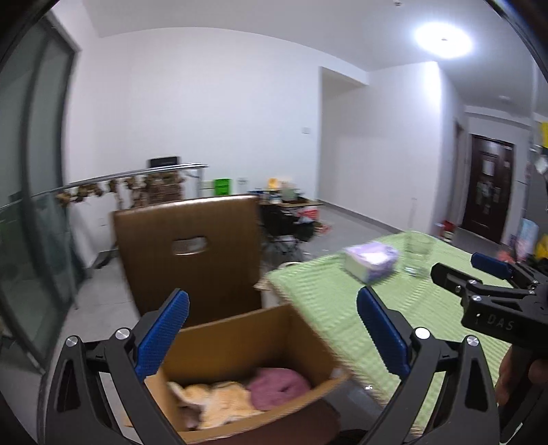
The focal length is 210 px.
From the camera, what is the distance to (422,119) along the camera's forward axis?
2.044 metres

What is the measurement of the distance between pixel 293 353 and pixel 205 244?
34.6cm

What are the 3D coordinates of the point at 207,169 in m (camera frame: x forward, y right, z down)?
(2.133, -0.700, -0.658)

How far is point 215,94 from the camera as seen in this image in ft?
6.160

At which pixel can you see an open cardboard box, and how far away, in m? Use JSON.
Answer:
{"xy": [240, 342], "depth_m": 0.379}

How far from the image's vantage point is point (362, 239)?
2675 millimetres

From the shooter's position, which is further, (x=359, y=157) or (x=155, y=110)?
(x=359, y=157)

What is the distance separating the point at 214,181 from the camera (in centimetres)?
217.9

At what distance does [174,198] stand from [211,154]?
29.86 inches

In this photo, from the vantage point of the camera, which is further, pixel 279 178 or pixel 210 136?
pixel 279 178

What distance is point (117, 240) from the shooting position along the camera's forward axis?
39.6 centimetres

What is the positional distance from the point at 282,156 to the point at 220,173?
809mm

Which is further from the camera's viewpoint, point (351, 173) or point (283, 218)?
point (351, 173)

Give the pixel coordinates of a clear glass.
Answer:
(418, 252)

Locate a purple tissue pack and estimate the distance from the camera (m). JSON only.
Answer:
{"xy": [372, 262], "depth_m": 0.450}

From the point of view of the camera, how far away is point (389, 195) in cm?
283.8

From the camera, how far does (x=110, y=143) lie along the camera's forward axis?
5.002 feet

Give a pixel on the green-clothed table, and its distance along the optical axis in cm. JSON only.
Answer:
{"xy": [343, 308], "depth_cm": 38.7}

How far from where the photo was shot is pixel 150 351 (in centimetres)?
6.4

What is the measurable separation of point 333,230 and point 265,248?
127.7 centimetres

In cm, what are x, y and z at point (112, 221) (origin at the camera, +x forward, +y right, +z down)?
(39.2, -37.7, -2.1)
